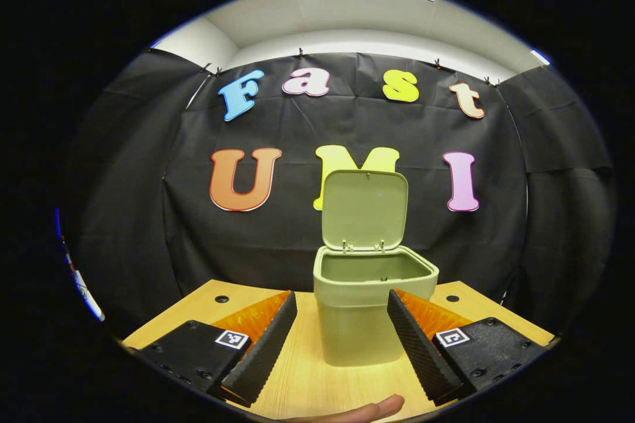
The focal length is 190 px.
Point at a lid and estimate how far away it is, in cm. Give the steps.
Position in the image: (363, 215)
Endpoints: (322, 208), (406, 213)
Span in pixels = √((406 - 322)² + (213 - 208)²) = 84 px
Real span ≈ 18.1 cm
Distance = focal length · real span / span in pixels = 190 · 18.1 / 84 = 40.9 cm
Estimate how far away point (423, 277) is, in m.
0.229
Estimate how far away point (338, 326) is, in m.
0.227
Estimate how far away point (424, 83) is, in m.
0.661
